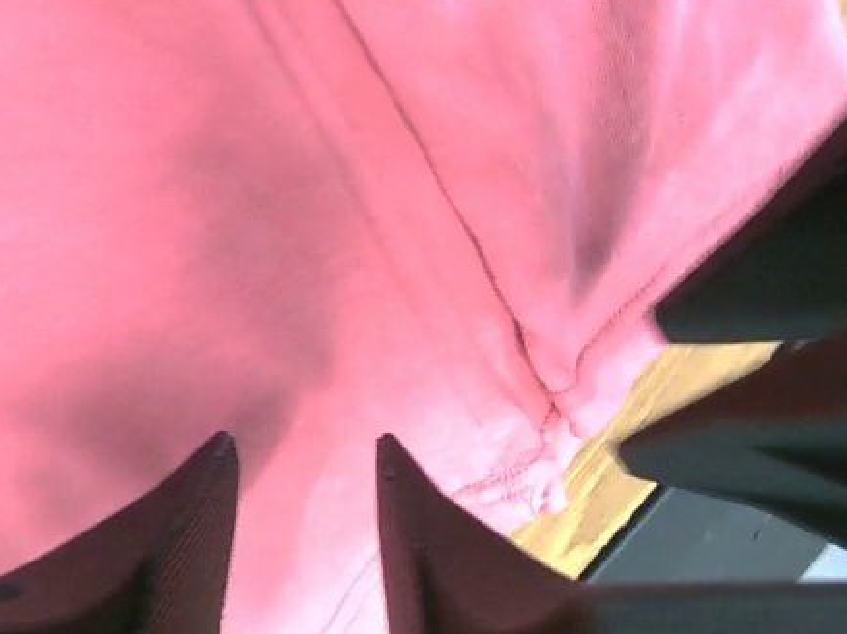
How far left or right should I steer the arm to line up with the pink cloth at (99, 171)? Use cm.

left: 3.4 cm

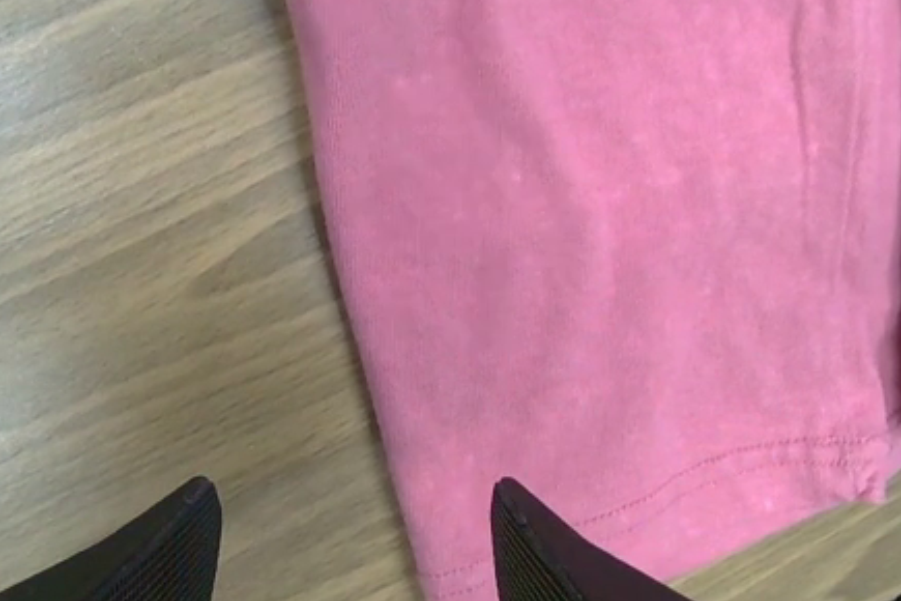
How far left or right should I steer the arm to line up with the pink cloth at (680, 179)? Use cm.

right: 7.4 cm

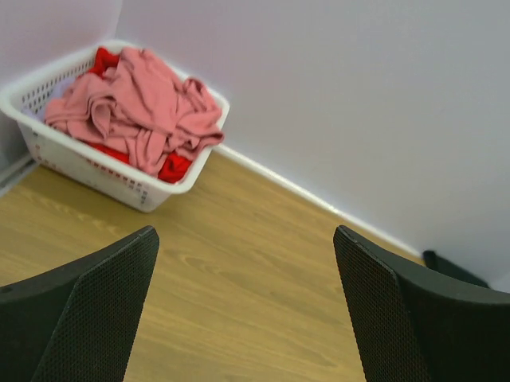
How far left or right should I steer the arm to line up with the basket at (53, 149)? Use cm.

left: 26.7 cm

